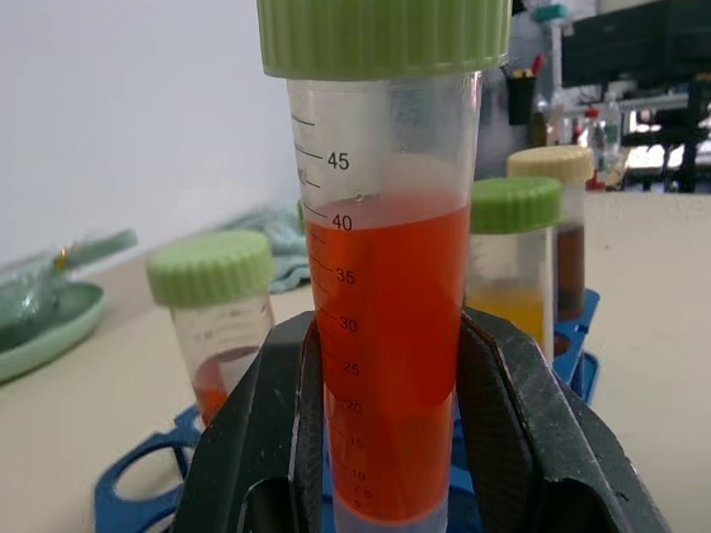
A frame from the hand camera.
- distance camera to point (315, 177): 2.9 in
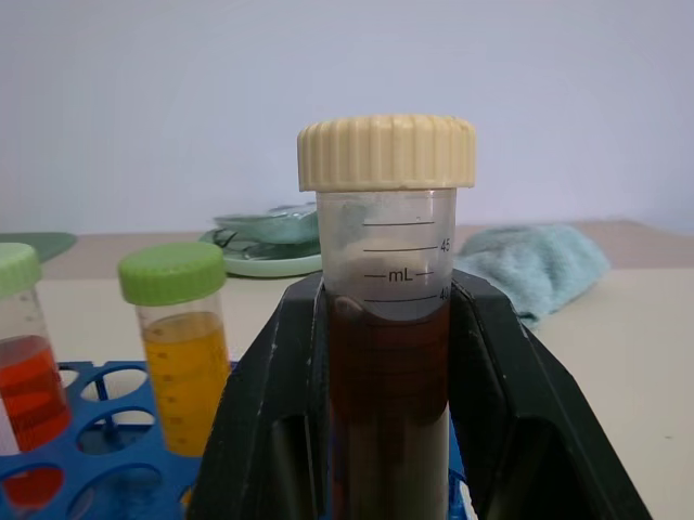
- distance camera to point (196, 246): 6.0 in
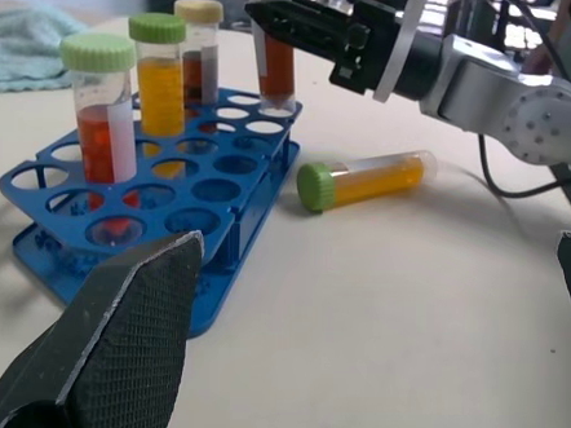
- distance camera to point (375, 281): 11.8 in
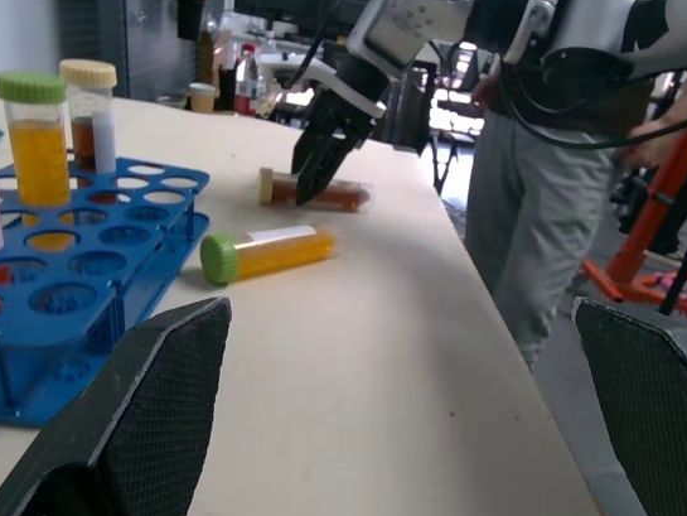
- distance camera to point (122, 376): 2.6 in
